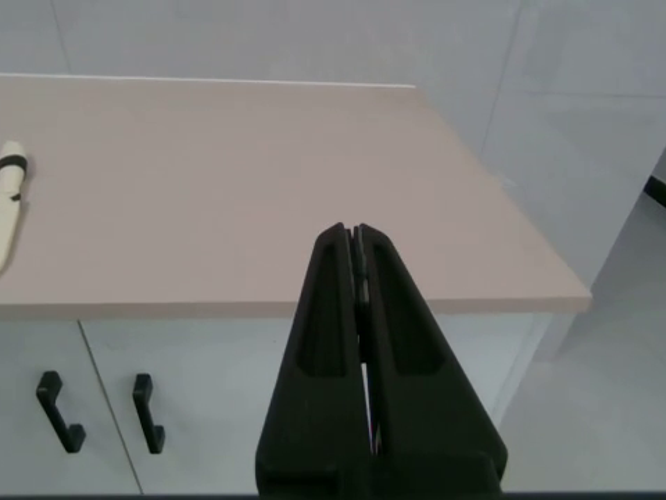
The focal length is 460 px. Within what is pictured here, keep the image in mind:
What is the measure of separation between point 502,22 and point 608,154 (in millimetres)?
422

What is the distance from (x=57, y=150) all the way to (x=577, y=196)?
1.07m

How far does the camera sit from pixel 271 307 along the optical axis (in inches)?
14.13

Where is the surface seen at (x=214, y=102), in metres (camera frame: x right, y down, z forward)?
(-0.157, -0.196, 0.596)

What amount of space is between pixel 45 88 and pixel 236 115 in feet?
0.91

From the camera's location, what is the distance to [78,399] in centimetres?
42.9

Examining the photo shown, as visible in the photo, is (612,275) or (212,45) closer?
(212,45)

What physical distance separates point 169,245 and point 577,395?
1227mm

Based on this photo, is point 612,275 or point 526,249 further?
point 612,275

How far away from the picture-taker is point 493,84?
881 millimetres

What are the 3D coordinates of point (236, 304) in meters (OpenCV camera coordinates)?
(-0.074, 0.043, 0.348)

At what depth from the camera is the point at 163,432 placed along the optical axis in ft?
1.52

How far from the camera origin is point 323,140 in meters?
0.53

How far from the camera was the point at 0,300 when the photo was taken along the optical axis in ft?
1.06

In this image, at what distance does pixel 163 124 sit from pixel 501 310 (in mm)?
428

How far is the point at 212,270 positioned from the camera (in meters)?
0.36

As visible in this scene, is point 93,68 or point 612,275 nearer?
point 93,68

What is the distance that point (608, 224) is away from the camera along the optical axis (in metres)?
1.16

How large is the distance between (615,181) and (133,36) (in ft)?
3.50

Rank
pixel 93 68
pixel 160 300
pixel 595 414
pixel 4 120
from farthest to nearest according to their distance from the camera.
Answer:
pixel 595 414, pixel 93 68, pixel 4 120, pixel 160 300

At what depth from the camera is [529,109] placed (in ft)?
3.03

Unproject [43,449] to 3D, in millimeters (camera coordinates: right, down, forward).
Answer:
(-317, 218, 482)

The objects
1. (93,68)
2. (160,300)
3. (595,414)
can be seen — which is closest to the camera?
(160,300)
